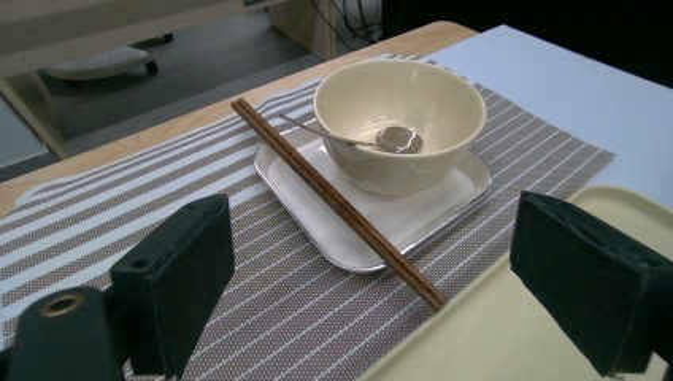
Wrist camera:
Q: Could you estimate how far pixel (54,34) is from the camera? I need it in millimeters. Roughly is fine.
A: Close to 1008 millimetres.
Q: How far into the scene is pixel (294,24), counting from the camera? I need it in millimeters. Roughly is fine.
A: Its depth is about 1709 millimetres.
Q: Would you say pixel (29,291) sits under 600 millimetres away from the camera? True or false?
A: True.
